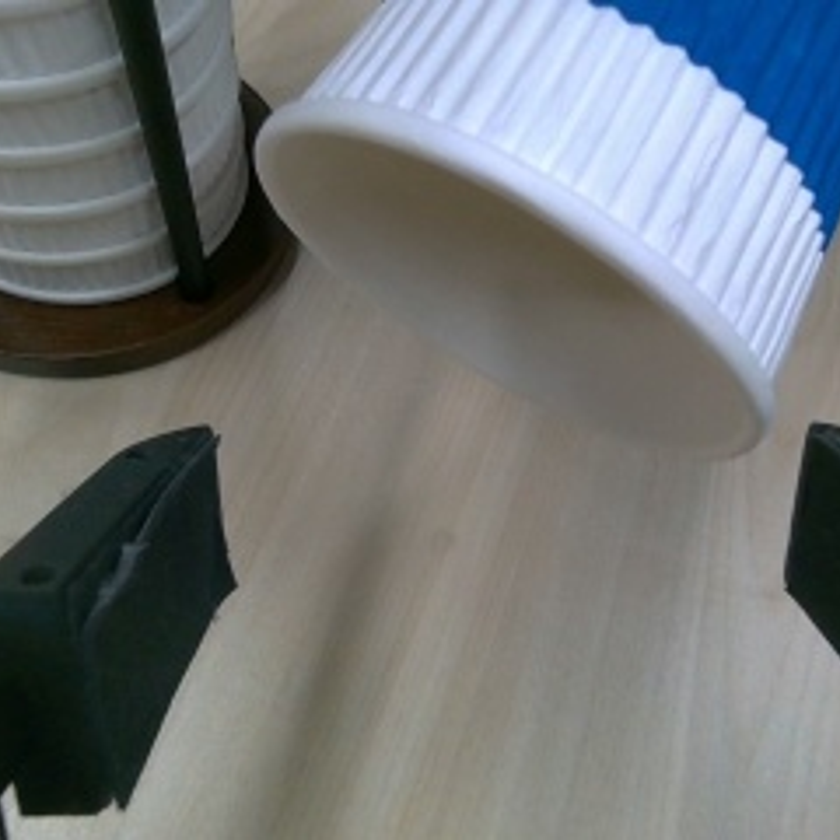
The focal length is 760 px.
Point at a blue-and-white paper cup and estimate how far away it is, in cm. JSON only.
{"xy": [561, 166], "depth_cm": 6.7}
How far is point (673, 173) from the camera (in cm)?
7.0
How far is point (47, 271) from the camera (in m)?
0.165
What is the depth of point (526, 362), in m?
0.122
